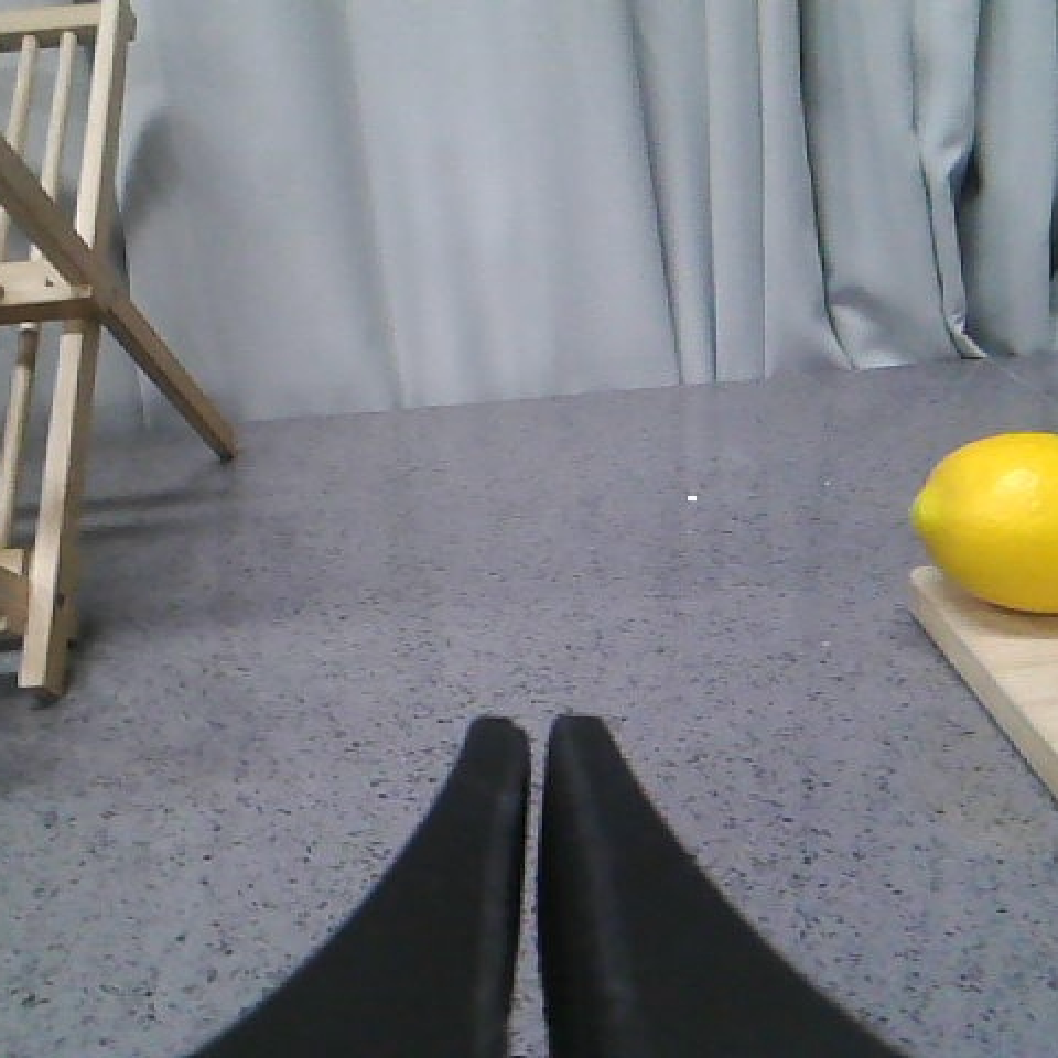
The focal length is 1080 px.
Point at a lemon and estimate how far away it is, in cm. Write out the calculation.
Position in the image: (1045, 523)
Edge pixels: (1043, 433), (1043, 611)
Size in the image = 611 − 433 = 178 px
Actual size ≈ 6.2 cm
Depth = focal length × actual size / size in the image = 1080 × 6.2 / 178 = 37.6 cm
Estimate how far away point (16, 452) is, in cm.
50.8
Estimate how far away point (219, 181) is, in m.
0.700
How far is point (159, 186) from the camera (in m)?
0.698
